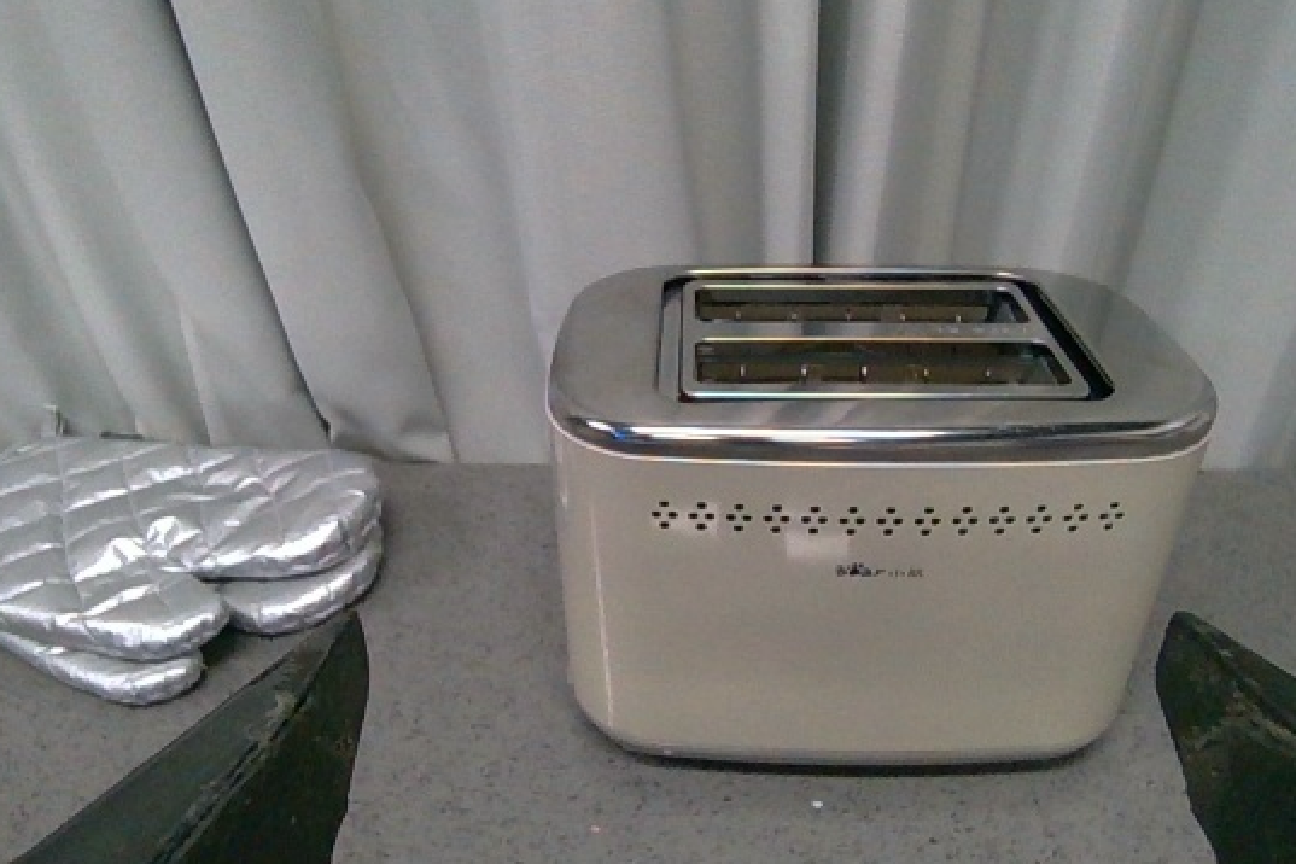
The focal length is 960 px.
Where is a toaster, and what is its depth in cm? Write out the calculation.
Pixel: (882, 534)
Edges: (557, 513), (1180, 519)
Apparent size = √((1180 - 557)² + (519 - 513)²) = 623 px
Actual size ≈ 23.1 cm
Depth = focal length · actual size / apparent size = 960 · 23.1 / 623 = 35.6 cm
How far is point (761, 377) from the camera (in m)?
0.39
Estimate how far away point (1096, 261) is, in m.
0.58
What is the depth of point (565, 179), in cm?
52.6
